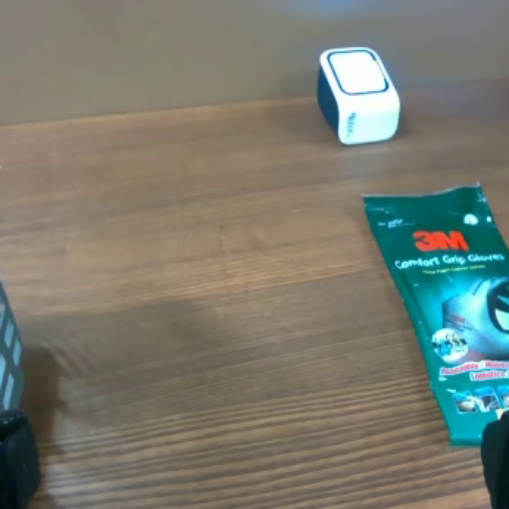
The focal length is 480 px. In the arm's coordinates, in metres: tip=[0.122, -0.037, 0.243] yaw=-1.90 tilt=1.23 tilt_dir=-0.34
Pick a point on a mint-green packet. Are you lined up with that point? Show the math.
Mint-green packet: pixel (503, 367)
Going straight down, the gripper lands: below the picture
Gap right in the picture ≈ 0.200 m
Gap up in the picture ≈ 0.174 m
Picture right, in the arm's axes = (cos(yaw), sin(yaw)) = (cos(-1.90), sin(-1.90)) = (-0.323, -0.946)
Picture up, in the arm's axes = (-sin(yaw), cos(yaw)) = (0.946, -0.323)
Move = gap right · picture right + gap up · picture up = 0.200 · (-0.323, -0.946) + 0.174 · (0.946, -0.323) = (0.100, -0.245) m
New position = tip + move = (0.122, -0.037) + (0.100, -0.245) = (0.222, -0.282) m
Length of the move = √(0.100² + (-0.245)²) = 0.265 m
Lined up (within 0.02 m)? 0.265 ≥ 0.02, so no
